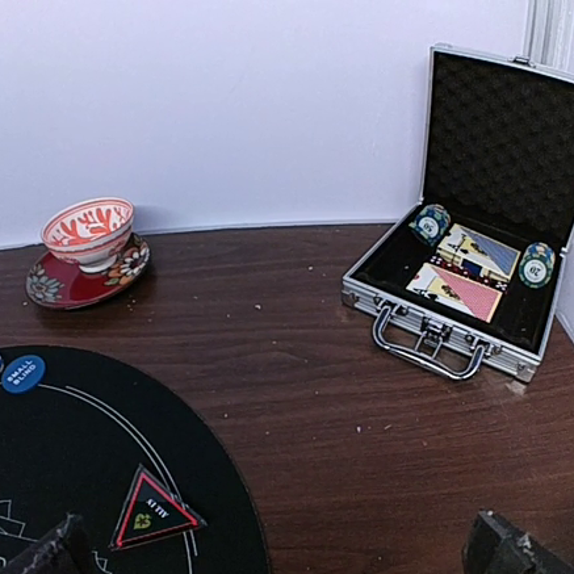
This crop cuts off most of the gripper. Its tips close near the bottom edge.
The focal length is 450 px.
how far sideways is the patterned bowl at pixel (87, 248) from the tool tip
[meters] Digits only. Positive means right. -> -0.206
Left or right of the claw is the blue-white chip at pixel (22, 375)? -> left
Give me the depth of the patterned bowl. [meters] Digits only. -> 0.449
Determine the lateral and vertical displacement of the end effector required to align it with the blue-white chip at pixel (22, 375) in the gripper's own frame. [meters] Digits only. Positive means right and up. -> -0.247, -0.122
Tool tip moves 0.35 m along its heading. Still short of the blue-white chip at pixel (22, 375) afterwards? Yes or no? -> No.
